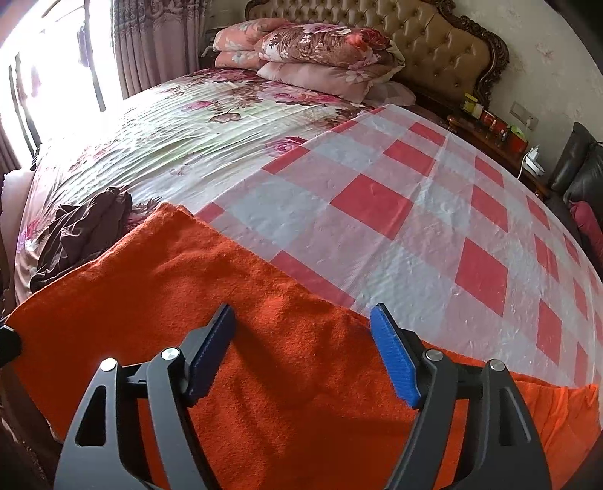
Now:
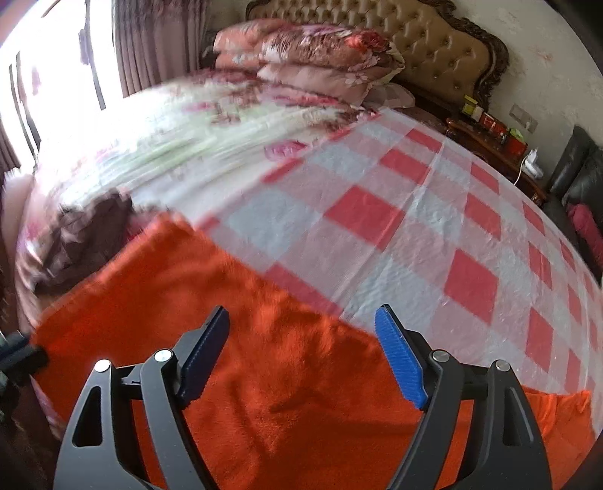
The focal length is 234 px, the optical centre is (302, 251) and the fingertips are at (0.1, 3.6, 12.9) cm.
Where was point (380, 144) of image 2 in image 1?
[384, 136]
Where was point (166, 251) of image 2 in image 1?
[166, 237]
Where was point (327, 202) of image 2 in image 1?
[334, 191]
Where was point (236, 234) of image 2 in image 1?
[240, 223]
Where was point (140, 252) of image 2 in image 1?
[139, 238]
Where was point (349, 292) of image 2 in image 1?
[360, 281]
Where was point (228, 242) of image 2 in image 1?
[232, 231]
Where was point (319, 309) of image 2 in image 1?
[330, 299]
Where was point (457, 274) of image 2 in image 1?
[468, 264]
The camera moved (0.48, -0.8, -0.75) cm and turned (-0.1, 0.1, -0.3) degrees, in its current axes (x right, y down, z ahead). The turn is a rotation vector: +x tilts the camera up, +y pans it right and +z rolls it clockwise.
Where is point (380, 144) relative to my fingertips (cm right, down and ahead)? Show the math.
Match in image 1: (384, 136)
Lens distortion: too large to triangulate
Depth by eye ≈ 26.6 cm
Right of the camera ≈ 9.9 cm
Down from the camera ≈ -13.6 cm
Offset = (right, down, depth) - fingertips = (9.9, -13.6, 26.6) - (0.1, 3.6, 12.9) = (9.8, -17.2, 13.7) cm
Is that point where the fingertips would close? no
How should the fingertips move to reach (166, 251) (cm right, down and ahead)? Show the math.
Match in image 1: (166, 237)
Lens distortion: too large to triangulate
Depth by eye ≈ 15.1 cm
Right of the camera ≈ -10.0 cm
Down from the camera ≈ 0.1 cm
Offset = (right, down, depth) - fingertips = (-10.0, 0.1, 15.1) - (0.1, 3.6, 12.9) = (-10.1, -3.5, 2.2) cm
Is that point where the fingertips would close? no
